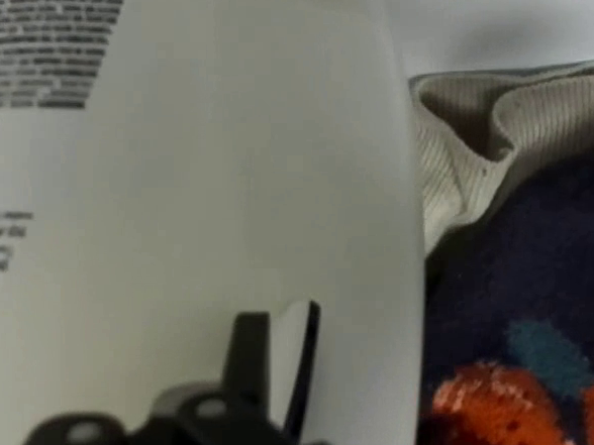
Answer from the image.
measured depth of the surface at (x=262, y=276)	160 millimetres
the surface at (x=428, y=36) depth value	247 millimetres
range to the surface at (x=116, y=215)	160 millimetres
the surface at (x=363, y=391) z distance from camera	162 millimetres
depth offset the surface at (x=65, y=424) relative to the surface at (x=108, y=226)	-50 millimetres
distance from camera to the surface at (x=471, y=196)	275 millimetres
